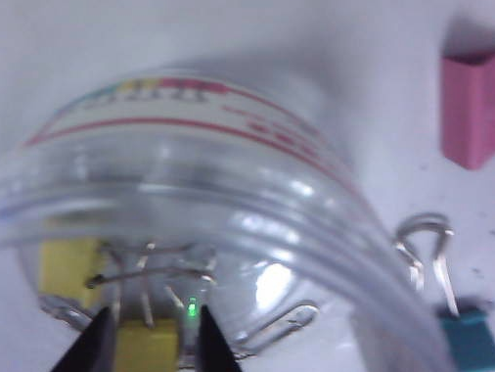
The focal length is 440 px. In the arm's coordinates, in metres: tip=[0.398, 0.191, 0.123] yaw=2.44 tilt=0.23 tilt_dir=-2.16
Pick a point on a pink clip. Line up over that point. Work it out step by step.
Pink clip: pixel (478, 106)
Going straight down, the gripper lands at: (173, 237)
Error right in the image ≈ 0.069 m
Error up in the image ≈ 0.042 m
Image right, in the arm's axes = (cos(yaw), sin(yaw)) = (cos(2.44), sin(2.44)) = (-0.764, 0.645)
Image up, in the arm's axes = (-sin(yaw), cos(yaw)) = (-0.645, -0.764)
Move = error right × image right + error up × image up = 0.069 × (-0.764, 0.645) + 0.042 × (-0.645, -0.764) = (-0.080, 0.012) m
New position = tip + move = (0.398, 0.191) + (-0.080, 0.012) = (0.318, 0.203) m
Length of the move = √((-0.080)² + 0.012²) = 0.081 m
Lined up before moving (within 0.02 m)? 0.081 ≥ 0.02, so no
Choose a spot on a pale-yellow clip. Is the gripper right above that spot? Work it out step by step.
Pale-yellow clip: pixel (148, 343)
Going straight down, the gripper lands at: (173, 237)
Error right in the image ≈ -0.008 m
Error up in the image ≈ -0.033 m
Image right, in the arm's axes = (cos(yaw), sin(yaw)) = (cos(2.44), sin(2.44)) = (-0.764, 0.645)
Image up, in the arm's axes = (-sin(yaw), cos(yaw)) = (-0.645, -0.764)
Move = error right × image right + error up × image up = -0.008 × (-0.764, 0.645) + (-0.033) × (-0.645, -0.764) = (0.027, 0.020) m
New position = tip + move = (0.398, 0.191) + (0.027, 0.020) = (0.425, 0.211) m
Length of the move = √(0.027² + 0.020²) = 0.034 m
Lined up (within 0.02 m)? 0.034 ≥ 0.02, so no
